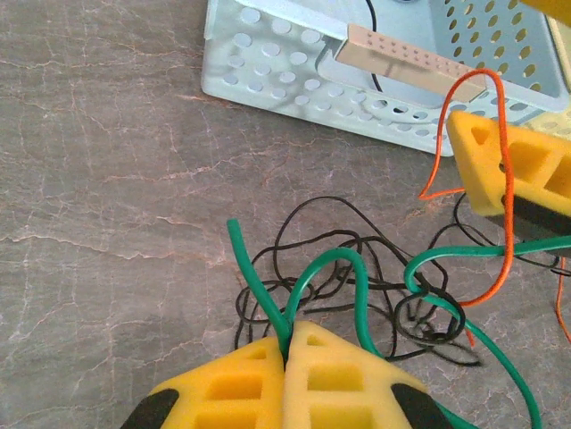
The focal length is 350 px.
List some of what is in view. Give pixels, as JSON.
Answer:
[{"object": "green cable", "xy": [360, 295]}]

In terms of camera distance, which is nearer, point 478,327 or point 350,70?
point 478,327

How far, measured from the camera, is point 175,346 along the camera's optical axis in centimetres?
16.8

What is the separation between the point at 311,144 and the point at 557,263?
0.218m

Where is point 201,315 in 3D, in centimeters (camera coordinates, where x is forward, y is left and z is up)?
(17.6, 4.0, -5.0)

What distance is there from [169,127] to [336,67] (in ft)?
0.329

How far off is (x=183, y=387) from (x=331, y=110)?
0.615 feet

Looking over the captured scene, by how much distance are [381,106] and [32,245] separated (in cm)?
19.9

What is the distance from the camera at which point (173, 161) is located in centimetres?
19.7

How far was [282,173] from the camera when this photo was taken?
218mm

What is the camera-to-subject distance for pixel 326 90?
19.9cm

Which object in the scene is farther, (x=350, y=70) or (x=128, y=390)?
(x=350, y=70)

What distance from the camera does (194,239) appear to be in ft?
0.614

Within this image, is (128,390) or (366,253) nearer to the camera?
(128,390)

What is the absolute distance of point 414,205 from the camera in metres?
0.245

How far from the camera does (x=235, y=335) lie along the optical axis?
0.585ft

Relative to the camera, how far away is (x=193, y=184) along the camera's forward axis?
7.76 inches

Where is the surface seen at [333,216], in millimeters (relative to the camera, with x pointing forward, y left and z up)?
(220, -33, -1)
